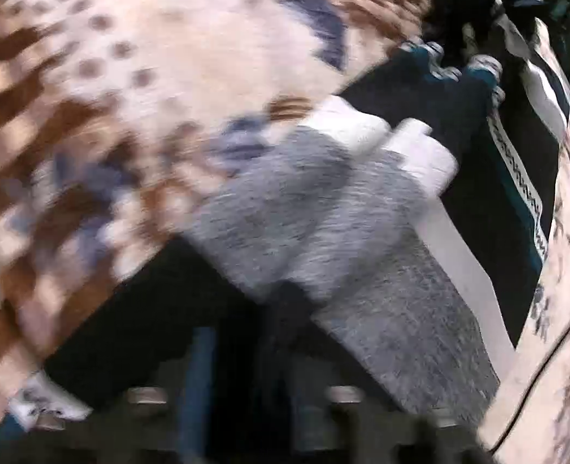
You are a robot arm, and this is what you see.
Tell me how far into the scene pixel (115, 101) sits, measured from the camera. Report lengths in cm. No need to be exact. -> Approximately 12 centimeters.
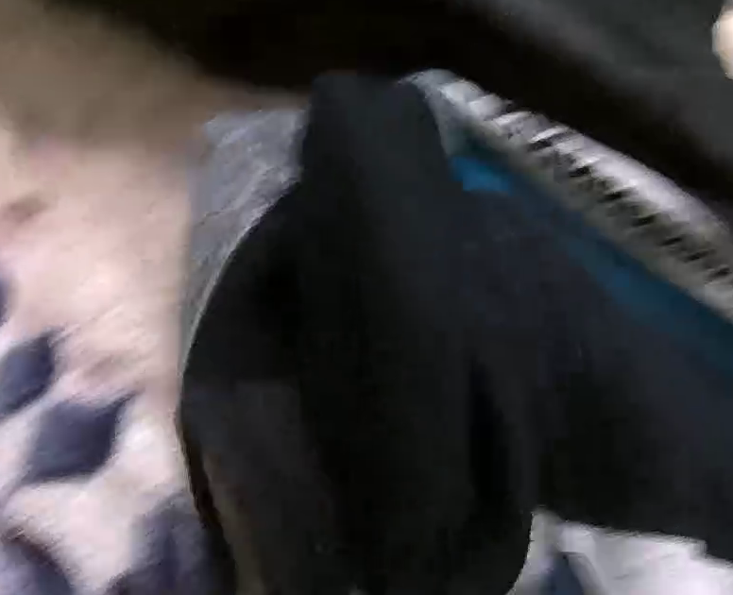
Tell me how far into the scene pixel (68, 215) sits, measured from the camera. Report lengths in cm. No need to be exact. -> Approximately 13 centimeters.
